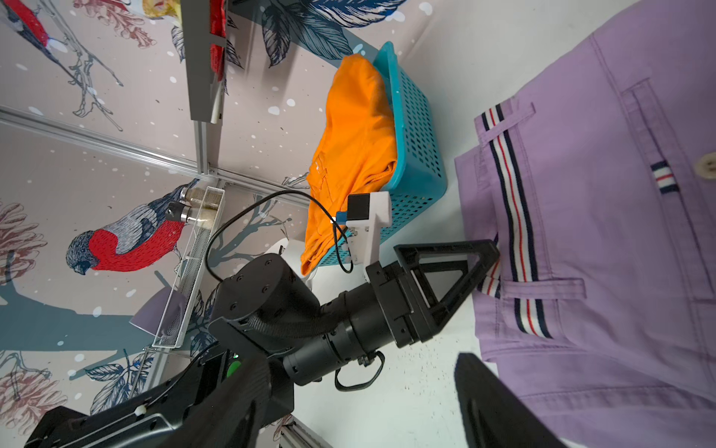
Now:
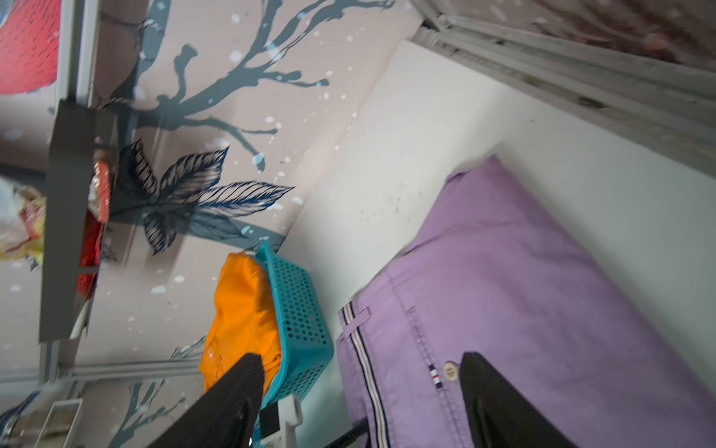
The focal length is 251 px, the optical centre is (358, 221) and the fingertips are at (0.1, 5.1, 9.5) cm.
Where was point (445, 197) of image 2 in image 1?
out of view
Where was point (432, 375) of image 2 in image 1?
[657, 177]
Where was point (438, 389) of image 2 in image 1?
[665, 193]
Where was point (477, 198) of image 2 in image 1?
out of view
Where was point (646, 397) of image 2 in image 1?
out of view
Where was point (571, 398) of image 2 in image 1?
out of view
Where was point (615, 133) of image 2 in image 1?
out of view
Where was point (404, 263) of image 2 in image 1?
[624, 24]
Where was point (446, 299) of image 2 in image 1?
out of view
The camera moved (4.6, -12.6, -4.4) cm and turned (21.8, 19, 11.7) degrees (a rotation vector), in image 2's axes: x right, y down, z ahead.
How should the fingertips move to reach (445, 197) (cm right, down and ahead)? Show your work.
In image 1: out of view, so can't triangulate
Depth ≈ 29.5 cm
Right of the camera = (x - centre x) × depth / focal length = (445 - 358) × 29.5 / 251 = 10.2 cm
Down from the camera = (y - centre y) × depth / focal length = (197 - 221) × 29.5 / 251 = -2.8 cm
From the fingertips = (right, down, depth) - fingertips = (10.2, -2.8, 29.5) - (0.1, 5.1, 9.5) = (10.1, -7.9, 20.0) cm
If I closed now, would that point be between the fingertips? no
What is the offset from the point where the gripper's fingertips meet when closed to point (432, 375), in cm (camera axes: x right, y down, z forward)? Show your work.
In image 1: (657, 177)
Lens distortion: small, but non-square pixels can throw off triangulation
Depth ≈ 25.2 cm
Right of the camera ≈ 7.5 cm
Down from the camera ≈ 14.4 cm
From the fingertips = (right, down, depth) - fingertips = (7.5, 14.4, 25.2) - (0.1, 5.1, 9.5) = (7.4, 9.3, 15.7) cm
If I closed now, would that point be between the fingertips? no
